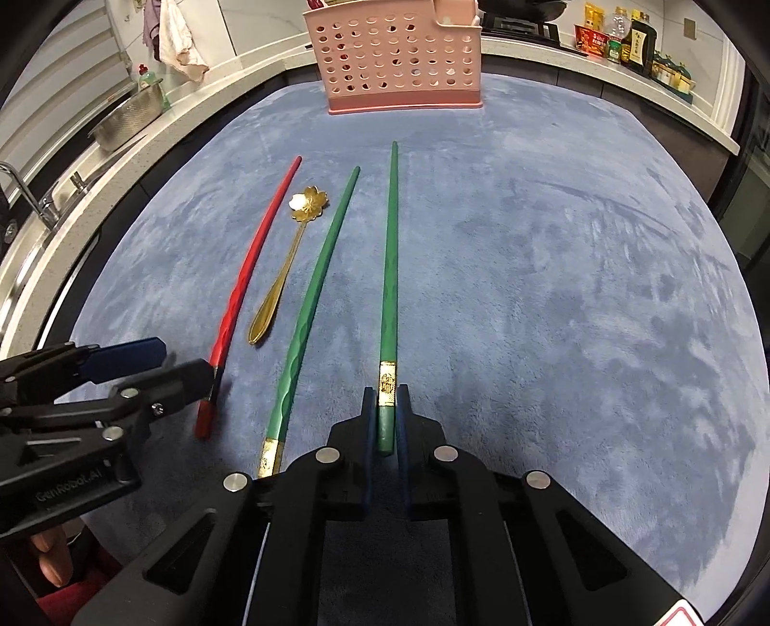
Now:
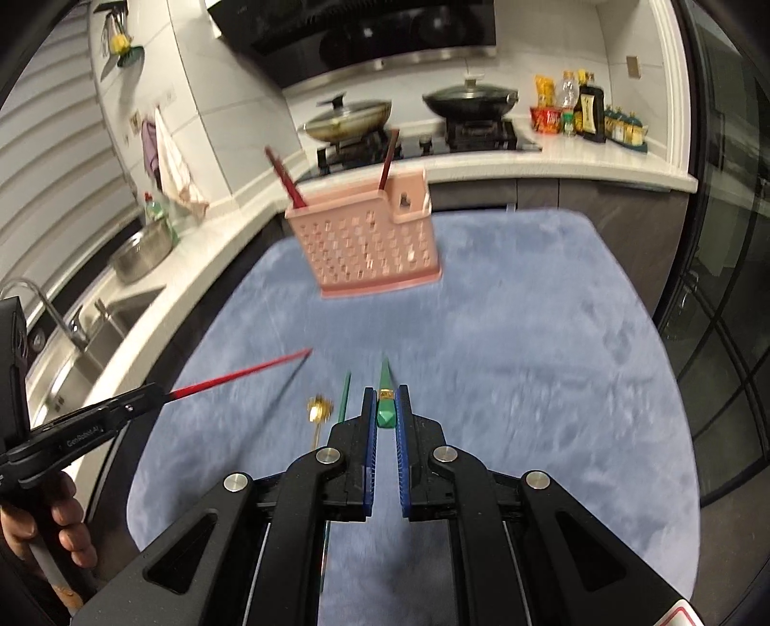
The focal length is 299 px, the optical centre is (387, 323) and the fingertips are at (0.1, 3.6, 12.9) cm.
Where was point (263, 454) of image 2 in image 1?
[217, 271]
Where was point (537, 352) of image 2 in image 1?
[610, 189]
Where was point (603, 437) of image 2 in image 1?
[699, 305]
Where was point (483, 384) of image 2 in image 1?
[552, 200]
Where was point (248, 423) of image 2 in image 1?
[204, 238]
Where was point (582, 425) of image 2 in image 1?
[678, 282]
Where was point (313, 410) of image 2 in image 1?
[299, 203]
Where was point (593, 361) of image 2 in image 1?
[671, 221]
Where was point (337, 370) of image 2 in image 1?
[341, 167]
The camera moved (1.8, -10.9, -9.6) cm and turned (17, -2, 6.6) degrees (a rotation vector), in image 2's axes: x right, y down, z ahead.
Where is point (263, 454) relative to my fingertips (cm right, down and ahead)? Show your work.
Same point in image 1: (217, 271)
Lens distortion: too large to triangulate
Depth ≈ 28.4 cm
Right of the camera ≈ -13.5 cm
Down from the camera ≈ 14.2 cm
Offset = (right, down, depth) - fingertips = (-13.5, 14.2, 28.4) - (0.1, 3.6, 12.9) = (-13.6, 10.6, 15.5) cm
Between the fingers? no
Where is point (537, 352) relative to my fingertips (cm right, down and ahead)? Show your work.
Same point in image 1: (610, 189)
Lens distortion: too large to triangulate
Depth ≈ 29.6 cm
Right of the camera ≈ 16.4 cm
Down from the camera ≈ 3.1 cm
Offset = (right, down, depth) - fingertips = (16.4, 3.1, 29.6) - (0.1, 3.6, 12.9) = (16.3, -0.5, 16.7) cm
Between the fingers? no
